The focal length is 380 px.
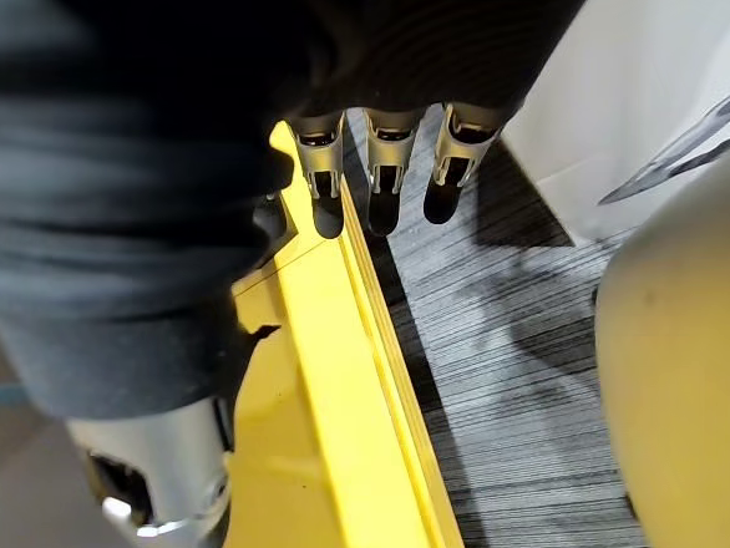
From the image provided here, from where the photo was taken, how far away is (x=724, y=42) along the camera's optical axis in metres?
0.174

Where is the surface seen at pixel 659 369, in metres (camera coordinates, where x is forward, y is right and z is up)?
(0.088, 0.070, -0.023)

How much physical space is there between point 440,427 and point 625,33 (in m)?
0.594

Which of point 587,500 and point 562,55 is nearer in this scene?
point 562,55

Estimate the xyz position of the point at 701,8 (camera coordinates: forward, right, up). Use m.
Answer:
(0.147, 0.132, 0.105)

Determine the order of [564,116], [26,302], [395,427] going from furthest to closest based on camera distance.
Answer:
[395,427], [564,116], [26,302]

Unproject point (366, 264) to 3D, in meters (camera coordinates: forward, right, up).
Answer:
(0.535, 0.002, 0.012)

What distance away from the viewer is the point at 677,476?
8.3cm

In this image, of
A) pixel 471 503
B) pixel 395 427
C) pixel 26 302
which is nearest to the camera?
pixel 26 302

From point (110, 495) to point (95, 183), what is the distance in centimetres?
5.8

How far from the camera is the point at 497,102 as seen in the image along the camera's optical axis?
3.00 inches

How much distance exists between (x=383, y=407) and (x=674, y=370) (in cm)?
40.0

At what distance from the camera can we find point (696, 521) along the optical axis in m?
0.078

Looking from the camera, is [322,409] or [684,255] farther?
[322,409]

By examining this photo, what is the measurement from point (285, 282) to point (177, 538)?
0.483 meters

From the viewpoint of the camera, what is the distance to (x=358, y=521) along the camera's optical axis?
45.9 cm

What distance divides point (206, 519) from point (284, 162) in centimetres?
7.3

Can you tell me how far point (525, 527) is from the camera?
540 mm

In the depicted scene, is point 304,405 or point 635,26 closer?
point 635,26

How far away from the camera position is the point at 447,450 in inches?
24.23

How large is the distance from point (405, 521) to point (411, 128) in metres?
0.457

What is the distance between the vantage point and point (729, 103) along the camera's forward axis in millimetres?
233

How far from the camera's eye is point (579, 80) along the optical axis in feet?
0.559
